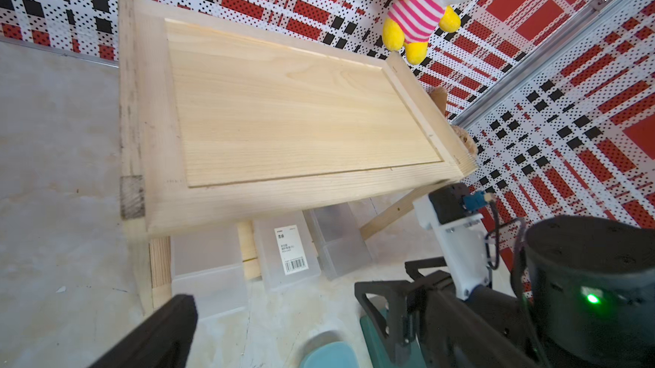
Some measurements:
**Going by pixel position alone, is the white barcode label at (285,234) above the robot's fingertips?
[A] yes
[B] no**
A

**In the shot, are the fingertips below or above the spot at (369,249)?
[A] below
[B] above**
A

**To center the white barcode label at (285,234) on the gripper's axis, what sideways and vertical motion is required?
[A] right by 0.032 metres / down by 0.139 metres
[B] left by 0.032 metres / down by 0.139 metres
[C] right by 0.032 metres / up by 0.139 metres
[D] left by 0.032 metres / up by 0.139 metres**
B

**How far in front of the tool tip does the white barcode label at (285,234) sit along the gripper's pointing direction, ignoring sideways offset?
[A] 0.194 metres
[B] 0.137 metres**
A

